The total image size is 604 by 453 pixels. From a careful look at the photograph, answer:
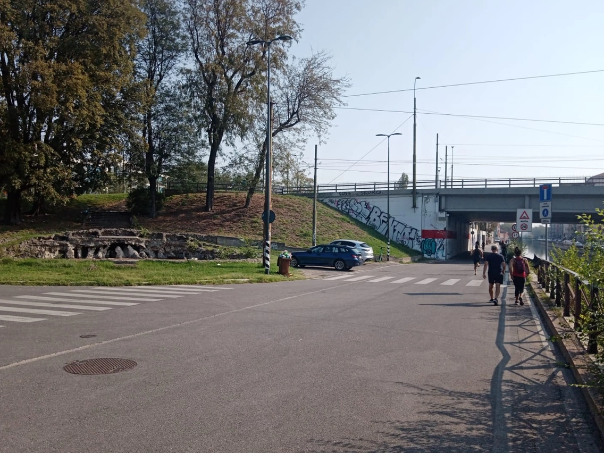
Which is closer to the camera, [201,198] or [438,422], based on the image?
[438,422]

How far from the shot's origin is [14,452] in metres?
4.62

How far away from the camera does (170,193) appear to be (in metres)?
54.1

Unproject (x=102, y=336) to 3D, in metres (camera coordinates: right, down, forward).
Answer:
(-3.58, 1.98, 9.86)

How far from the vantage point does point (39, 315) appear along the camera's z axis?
12.3 meters

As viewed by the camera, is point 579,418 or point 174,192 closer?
point 579,418

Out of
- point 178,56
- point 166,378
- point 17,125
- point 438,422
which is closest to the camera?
point 438,422

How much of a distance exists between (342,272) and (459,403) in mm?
24127

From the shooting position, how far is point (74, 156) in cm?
3780

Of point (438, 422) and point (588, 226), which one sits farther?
point (588, 226)

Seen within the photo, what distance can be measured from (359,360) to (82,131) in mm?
33996

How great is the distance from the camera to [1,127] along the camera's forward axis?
1318 inches

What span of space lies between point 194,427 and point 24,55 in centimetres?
3470

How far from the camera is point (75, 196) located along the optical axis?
41.3 metres

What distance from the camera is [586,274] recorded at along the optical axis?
8.20 m

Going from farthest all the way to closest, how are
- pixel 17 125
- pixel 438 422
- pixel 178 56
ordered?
pixel 178 56
pixel 17 125
pixel 438 422

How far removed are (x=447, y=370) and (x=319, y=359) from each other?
1849 millimetres

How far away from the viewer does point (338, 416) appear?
226 inches

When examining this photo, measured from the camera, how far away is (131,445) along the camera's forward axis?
15.8 ft

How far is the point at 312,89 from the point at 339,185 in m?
13.0

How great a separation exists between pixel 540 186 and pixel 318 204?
38.5m

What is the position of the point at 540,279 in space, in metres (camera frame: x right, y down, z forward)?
(9.70, 2.15, 22.75)

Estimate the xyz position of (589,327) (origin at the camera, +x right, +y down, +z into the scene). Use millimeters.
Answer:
(4019, 1417, 7838)
